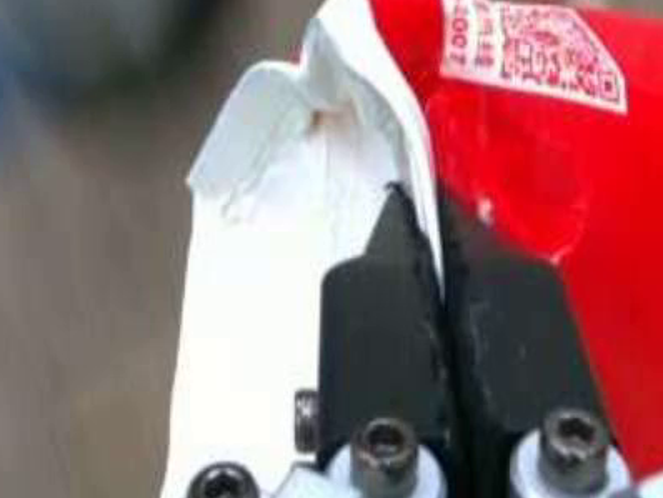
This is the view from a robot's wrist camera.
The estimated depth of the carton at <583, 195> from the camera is 0.143 m.
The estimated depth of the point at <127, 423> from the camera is 0.318 m.
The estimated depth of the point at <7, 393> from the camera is 0.342 m.
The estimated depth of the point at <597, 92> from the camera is 0.144 m.
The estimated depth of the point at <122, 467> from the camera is 0.313 m.
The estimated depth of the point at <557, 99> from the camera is 0.142 m.
